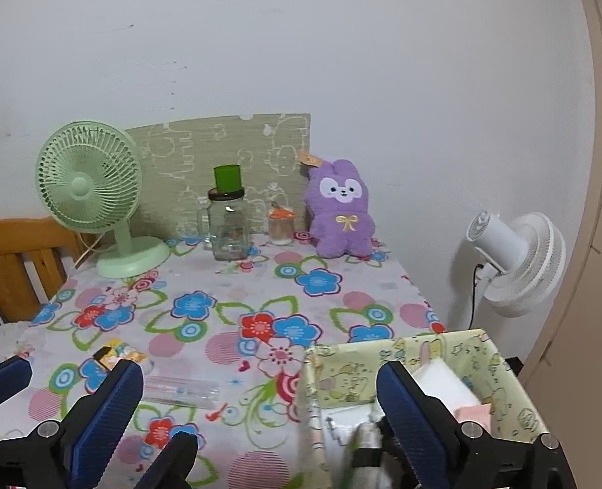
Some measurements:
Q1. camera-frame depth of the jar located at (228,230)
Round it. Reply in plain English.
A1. The distance from the camera to the jar located at (228,230) is 59 centimetres.

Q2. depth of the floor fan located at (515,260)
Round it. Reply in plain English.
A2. The distance from the camera to the floor fan located at (515,260) is 64 centimetres.

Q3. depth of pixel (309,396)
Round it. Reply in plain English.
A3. The distance from the camera to pixel (309,396) is 21 centimetres.

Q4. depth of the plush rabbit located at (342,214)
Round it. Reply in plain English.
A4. The distance from the camera to the plush rabbit located at (342,214) is 62 centimetres.

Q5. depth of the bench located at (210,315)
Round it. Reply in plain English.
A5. The distance from the camera to the bench located at (210,315) is 45 centimetres.

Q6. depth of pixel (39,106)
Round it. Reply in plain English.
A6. The distance from the camera to pixel (39,106) is 52 centimetres.

